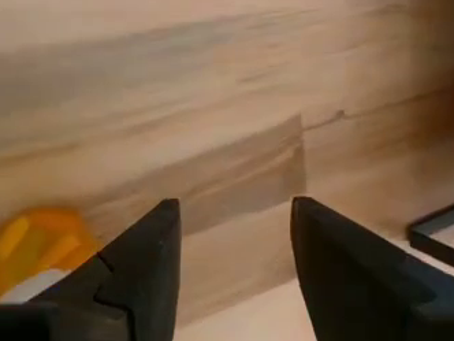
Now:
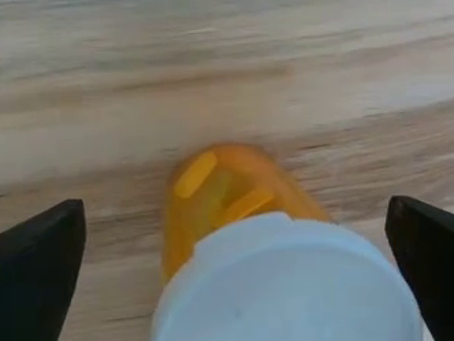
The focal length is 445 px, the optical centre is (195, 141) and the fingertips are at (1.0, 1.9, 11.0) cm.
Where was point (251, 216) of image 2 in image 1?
[60, 262]
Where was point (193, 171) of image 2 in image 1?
[10, 233]
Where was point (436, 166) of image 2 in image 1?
[202, 200]
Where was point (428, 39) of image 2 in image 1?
[181, 112]
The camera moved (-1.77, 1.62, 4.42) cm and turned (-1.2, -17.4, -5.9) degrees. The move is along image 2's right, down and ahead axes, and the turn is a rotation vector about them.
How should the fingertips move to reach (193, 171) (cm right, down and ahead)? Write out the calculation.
Match in image 1: (10, 233)
Lens distortion: small
With the camera's turn undone = (10, 233) rotated by (1.2, 17.4, 5.9) degrees = (148, 205)
Shift in x = 148 - 193 = -45 px
Pixels from centre = 148 - 195 = -47 px
Depth = (focal length · move right - pixels from centre · move ahead) / shift = (445 · (-1.77) - (-47) · 4.42) / (-45) = (-787.65 - (-207.74)) / (-45) = -579.91 / (-45) = 12.9 cm
Right of the camera = (x - centre x) · depth / focal length = (193 - 195) · 12.9 / 445 = -0.1 cm
Down from the camera = (y - centre y) · depth / focal length = (171 - 141) · 12.9 / 445 = 0.9 cm
From the fingertips = (right, down, depth) - fingertips = (-0.1, 0.9, 12.9) - (1.0, 1.9, 11.0) = (-1.1, -1.0, 1.9) cm
Would closing now pinch that exact spot? no
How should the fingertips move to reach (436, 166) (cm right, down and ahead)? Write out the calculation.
Match in image 1: (202, 200)
Lens distortion: small
With the camera's turn undone = (202, 200) rotated by (1.2, 17.4, 5.9) degrees = (336, 201)
Shift in x = 336 - 436 = -100 px
Pixels from centre = 336 - 195 = 141 px
Depth = (focal length · move right - pixels from centre · move ahead) / shift = (445 · (-1.77) - 141 · 4.42) / (-100) = (-787.65 - 623.22) / (-100) = -1410.87 / (-100) = 14.1 cm
Right of the camera = (x - centre x) · depth / focal length = (436 - 195) · 14.1 / 445 = 7.6 cm
Down from the camera = (y - centre y) · depth / focal length = (166 - 141) · 14.1 / 445 = 0.8 cm
From the fingertips = (right, down, depth) - fingertips = (7.6, 0.8, 14.1) - (1.0, 1.9, 11.0) = (6.6, -1.1, 3.1) cm
Would closing now pinch that exact spot? no
